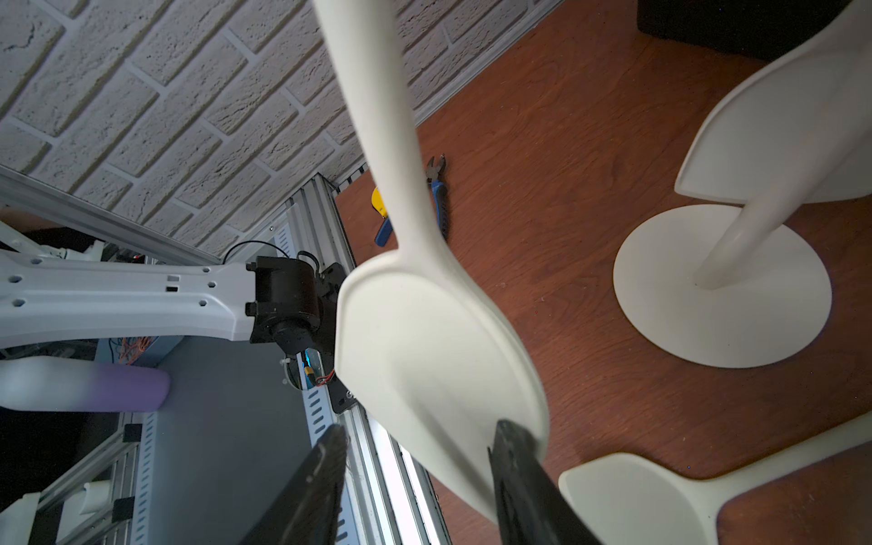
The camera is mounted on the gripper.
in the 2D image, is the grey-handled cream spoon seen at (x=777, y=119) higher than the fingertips yes
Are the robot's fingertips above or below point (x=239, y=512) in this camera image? above
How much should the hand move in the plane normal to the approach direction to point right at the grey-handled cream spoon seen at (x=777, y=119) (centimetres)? right: 17.2, up: 8.2
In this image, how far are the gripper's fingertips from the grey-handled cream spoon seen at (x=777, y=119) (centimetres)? 21.5
